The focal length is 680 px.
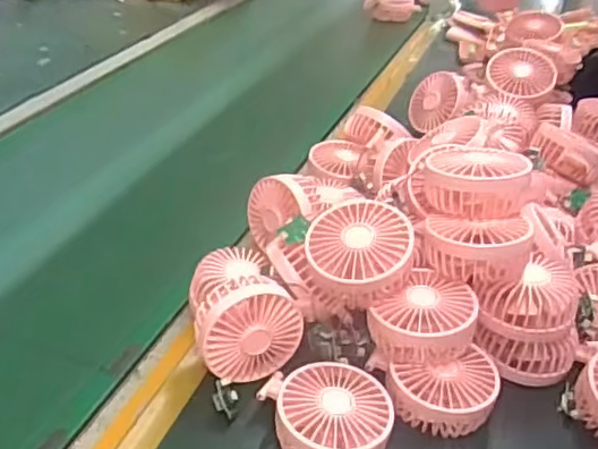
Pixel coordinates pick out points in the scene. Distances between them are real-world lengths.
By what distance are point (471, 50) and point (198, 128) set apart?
61.1 cm

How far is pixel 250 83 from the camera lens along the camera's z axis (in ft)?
3.806

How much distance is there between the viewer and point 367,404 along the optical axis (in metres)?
0.531

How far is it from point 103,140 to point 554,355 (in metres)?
0.637

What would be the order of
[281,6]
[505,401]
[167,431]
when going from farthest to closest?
[281,6] → [505,401] → [167,431]

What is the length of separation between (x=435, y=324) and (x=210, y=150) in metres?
0.516

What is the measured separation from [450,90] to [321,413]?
0.597 meters

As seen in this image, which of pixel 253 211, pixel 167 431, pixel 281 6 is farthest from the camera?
pixel 281 6

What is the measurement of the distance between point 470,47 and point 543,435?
0.931 m

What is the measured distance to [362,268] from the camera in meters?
0.553

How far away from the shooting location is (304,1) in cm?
165.2

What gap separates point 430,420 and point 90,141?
61.0 cm

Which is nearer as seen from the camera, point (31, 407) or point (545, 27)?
point (31, 407)

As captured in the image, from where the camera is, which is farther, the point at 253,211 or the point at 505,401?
the point at 253,211

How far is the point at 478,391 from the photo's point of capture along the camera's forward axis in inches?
21.87

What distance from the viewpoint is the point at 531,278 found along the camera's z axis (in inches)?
23.63

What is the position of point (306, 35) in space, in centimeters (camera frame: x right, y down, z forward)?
(1.5, -40.0, 144.4)

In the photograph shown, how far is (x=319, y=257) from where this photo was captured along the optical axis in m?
0.568

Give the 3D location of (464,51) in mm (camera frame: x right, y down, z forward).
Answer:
(320, -333, 1328)

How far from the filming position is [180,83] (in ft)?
3.689

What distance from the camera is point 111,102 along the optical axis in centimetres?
103.7

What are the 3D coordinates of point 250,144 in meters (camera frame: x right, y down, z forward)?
(-0.071, -0.117, 0.995)

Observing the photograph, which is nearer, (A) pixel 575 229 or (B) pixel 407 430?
(B) pixel 407 430
